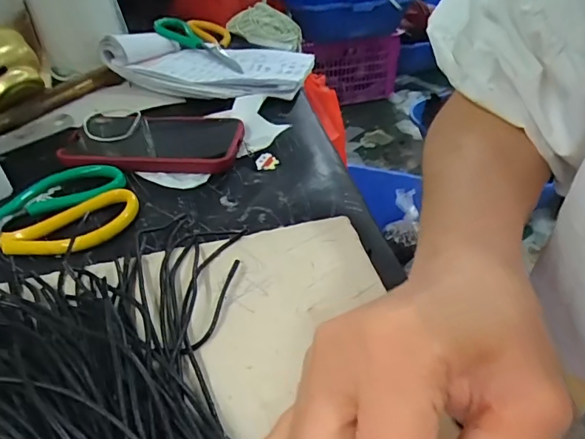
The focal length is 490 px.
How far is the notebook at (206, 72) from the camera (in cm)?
57.2
